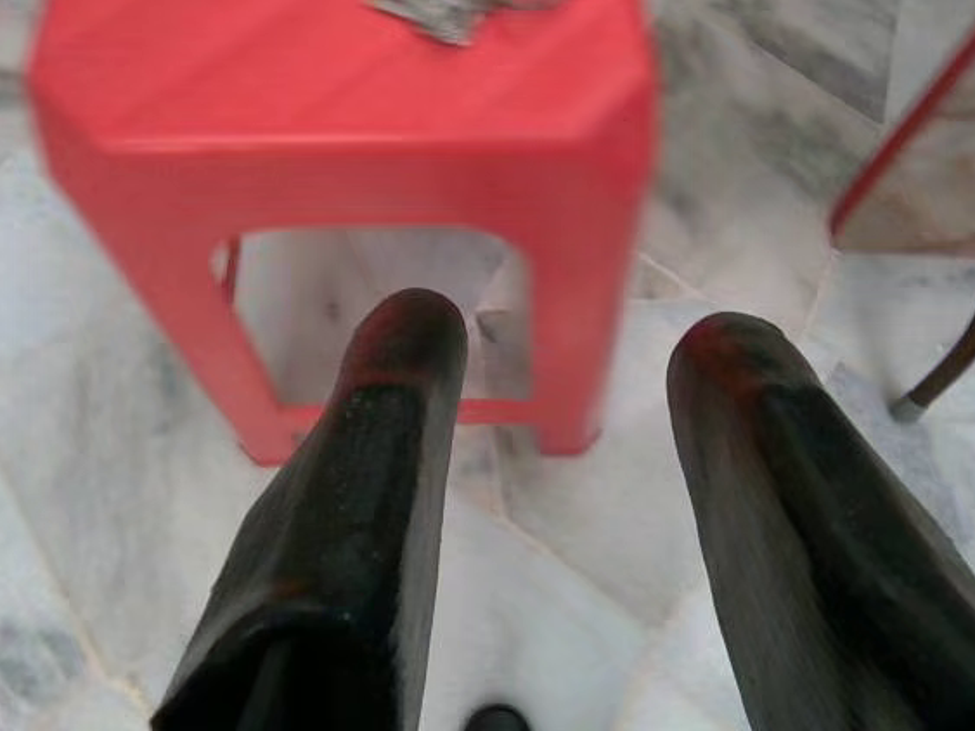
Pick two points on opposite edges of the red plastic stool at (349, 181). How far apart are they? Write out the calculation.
Actual size: about 24.7 cm
Endpoints: (58, 181), (646, 181)
Apparent size = 646 - 58 = 588 px
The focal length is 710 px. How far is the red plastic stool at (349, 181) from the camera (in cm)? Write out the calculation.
Distance from the camera = focal length * actual size / apparent size = 710 * 24.7 / 588 = 29.8 cm
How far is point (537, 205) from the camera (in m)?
0.302
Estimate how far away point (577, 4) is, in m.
0.308
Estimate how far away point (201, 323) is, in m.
0.409
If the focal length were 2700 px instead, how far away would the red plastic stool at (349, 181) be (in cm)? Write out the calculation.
Distance from the camera = focal length * actual size / apparent size = 2700 * 24.7 / 588 = 113.4 cm
